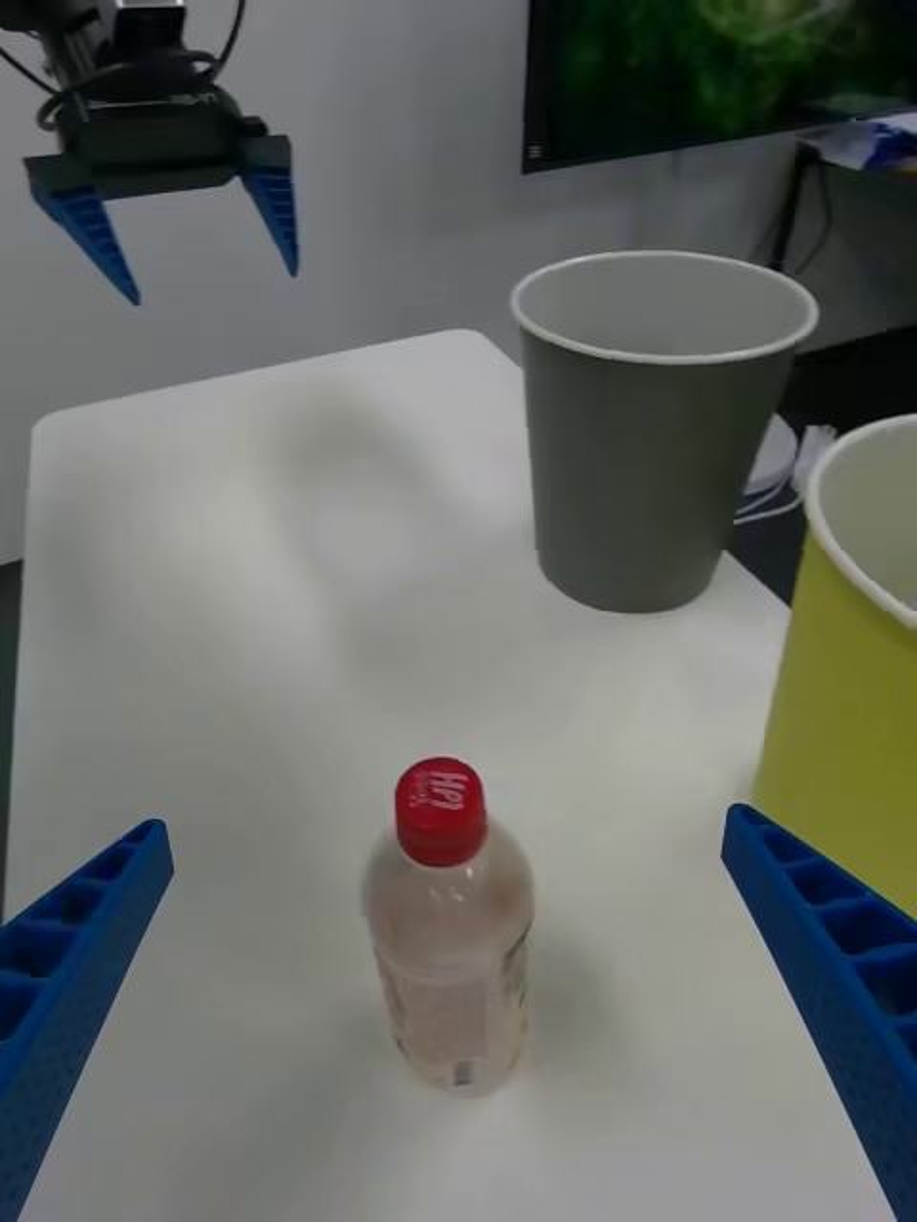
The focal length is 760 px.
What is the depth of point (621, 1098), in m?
0.36
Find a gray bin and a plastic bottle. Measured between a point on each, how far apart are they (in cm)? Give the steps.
Gray bin: pixel (650, 457), depth: about 50.7 cm
Plastic bottle: pixel (449, 925), depth: about 26.2 cm
Offset in the image plane: about 25.5 cm
Depth offset = 50.7 - 26.2 = 24.5 cm
Distance = sqrt(offset in the image plane^2 + depth offset^2) = sqrt(25.5^2 + 24.5^2) = 35.4 cm
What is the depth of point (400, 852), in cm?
26.4
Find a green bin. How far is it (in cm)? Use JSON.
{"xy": [853, 690], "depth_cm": 31.8}
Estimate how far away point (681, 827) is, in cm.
47.3
